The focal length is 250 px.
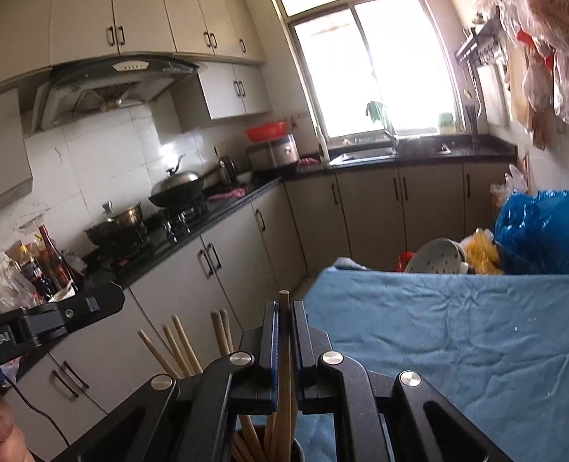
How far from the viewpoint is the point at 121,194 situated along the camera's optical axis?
1.214 metres

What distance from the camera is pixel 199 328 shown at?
1.016 m

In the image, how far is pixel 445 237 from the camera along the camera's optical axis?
1.260 metres

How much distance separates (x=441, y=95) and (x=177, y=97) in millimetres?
1876

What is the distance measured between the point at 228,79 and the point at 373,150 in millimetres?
1136

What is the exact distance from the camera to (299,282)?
5.904 feet

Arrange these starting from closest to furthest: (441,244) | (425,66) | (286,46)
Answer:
(441,244)
(425,66)
(286,46)

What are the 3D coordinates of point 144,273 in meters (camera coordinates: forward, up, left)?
(0.810, -0.149, 0.509)

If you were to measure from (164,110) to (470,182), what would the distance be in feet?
6.273

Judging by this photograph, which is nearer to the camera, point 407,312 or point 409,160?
point 407,312

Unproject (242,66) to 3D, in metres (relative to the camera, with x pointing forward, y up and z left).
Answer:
(1.662, 1.296, 0.319)

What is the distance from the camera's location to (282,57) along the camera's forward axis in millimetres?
1739

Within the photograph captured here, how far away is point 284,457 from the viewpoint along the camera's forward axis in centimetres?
15.8

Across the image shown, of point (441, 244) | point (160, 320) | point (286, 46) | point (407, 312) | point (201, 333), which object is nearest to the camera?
point (407, 312)

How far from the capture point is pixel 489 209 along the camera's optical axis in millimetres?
1038

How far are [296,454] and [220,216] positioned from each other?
1.079 metres

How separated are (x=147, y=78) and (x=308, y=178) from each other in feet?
3.610

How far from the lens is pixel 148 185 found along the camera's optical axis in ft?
4.507

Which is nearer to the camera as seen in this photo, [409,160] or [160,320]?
[160,320]

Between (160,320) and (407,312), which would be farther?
(160,320)

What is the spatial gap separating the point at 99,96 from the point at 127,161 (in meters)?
0.469

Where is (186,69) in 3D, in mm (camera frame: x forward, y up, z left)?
(1054, 848, 503)

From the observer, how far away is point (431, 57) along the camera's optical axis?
4.238 feet
